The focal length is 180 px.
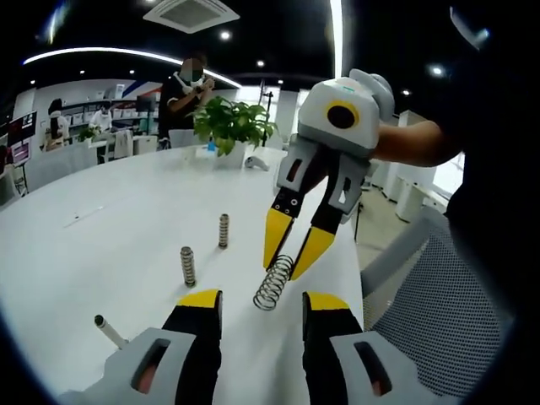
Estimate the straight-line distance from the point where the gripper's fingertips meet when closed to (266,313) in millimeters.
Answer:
91

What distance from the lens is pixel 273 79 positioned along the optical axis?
13.809ft

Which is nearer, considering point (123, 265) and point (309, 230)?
point (309, 230)

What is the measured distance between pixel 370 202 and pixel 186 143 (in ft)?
12.079

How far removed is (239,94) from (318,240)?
19.785 feet

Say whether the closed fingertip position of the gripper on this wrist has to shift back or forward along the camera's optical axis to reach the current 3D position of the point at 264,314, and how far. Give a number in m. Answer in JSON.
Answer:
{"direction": "forward", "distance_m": 0.065}

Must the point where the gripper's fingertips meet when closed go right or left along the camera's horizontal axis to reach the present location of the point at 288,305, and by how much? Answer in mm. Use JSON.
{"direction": "right", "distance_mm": 23}

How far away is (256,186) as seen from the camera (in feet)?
1.919

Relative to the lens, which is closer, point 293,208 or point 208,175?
point 293,208

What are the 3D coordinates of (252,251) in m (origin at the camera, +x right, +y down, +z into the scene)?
(-0.024, 0.070, 0.284)

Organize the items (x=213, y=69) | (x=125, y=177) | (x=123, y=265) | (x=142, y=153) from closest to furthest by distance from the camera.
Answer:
(x=123, y=265) → (x=125, y=177) → (x=142, y=153) → (x=213, y=69)

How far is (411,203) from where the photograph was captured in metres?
2.660

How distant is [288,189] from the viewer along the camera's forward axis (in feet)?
0.500

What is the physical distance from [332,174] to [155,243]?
281mm

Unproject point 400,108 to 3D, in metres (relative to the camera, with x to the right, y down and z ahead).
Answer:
(3.876, -2.920, 3.489)

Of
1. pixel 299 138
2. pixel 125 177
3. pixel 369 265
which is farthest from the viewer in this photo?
pixel 125 177

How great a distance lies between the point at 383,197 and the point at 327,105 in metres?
4.977

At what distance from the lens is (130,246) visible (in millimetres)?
227

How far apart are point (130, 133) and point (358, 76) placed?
113.39 inches

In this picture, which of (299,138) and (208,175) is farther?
(208,175)

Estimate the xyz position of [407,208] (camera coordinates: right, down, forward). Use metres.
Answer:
(2.761, 0.004, 2.734)

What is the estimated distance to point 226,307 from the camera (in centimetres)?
18.0

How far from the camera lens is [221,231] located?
27.2 centimetres

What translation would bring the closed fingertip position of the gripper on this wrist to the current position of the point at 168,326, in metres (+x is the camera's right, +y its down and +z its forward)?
(-0.050, -0.002, -0.054)

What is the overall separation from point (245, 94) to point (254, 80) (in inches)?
23.00

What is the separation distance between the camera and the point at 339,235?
369 millimetres

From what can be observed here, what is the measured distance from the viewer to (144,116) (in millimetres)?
2938
